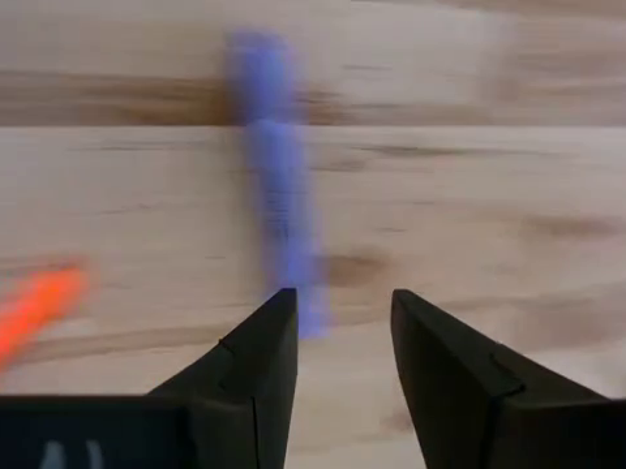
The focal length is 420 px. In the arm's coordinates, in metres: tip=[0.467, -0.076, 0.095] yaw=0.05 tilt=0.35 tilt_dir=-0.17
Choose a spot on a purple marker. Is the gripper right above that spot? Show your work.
Purple marker: at (277, 183)
Going straight down, the gripper lands at: (272, 208)
Error right in the picture ≈ 0.003 m
Error up in the picture ≈ 0.012 m
Picture right, in the arm's axes = (cos(yaw), sin(yaw)) = (cos(0.05), sin(0.05)) = (0.999, 0.050)
Picture up, in the arm's axes = (-sin(yaw), cos(yaw)) = (-0.050, 0.999)
Move = error right × picture right + error up × picture up = 0.003 × (0.999, 0.050) + 0.012 × (-0.050, 0.999) = (0.002, 0.012) m
Target = tip + move = (0.467, -0.076) + (0.002, 0.012) = (0.469, -0.064) m
Distance to move = √(0.002² + 0.012²) = 0.012 m
Lined up (within 0.02 m)? 0.012 < 0.02, so yes
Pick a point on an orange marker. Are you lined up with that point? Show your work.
Orange marker: at (3, 326)
Going straight down, the gripper lands at: (272, 208)
Error right in the picture ≈ -0.113 m
Error up in the picture ≈ -0.041 m
Picture right, in the arm's axes = (cos(yaw), sin(yaw)) = (cos(0.05), sin(0.05)) = (0.999, 0.050)
Picture up, in the arm's axes = (-sin(yaw), cos(yaw)) = (-0.050, 0.999)
Move = error right × picture right + error up × picture up = -0.113 × (0.999, 0.050) + (-0.041) × (-0.050, 0.999) = (-0.111, -0.047) m
Target = tip + move = (0.467, -0.076) + (-0.111, -0.047) = (0.356, -0.123) m
Distance to move = √((-0.111)² + (-0.047)²) = 0.121 m
Lined up (within 0.02 m)? 0.121 ≥ 0.02, so no
